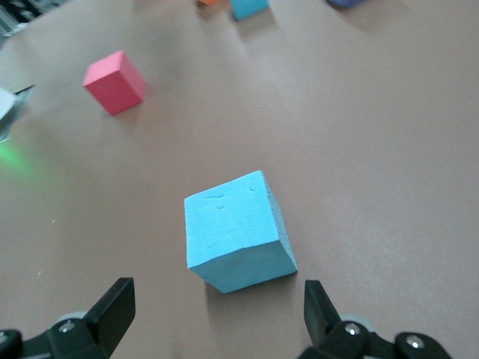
Tell me the sideways distance I'd have to cover to line up with the blue block @ (238, 248). (Unit: inches) Answer: 0.4 in right
Determine if the end effector, advanced 18 in along its pointing direction, would still be short of the red cube @ (114, 80). Yes or no? Answer: no
I want to know how far the blue block @ (238, 248) is from the camera. (Unit: inches) Answer: approximately 7.3 in
hmm, the red cube @ (114, 80)... left of my hand or right? Answer: left
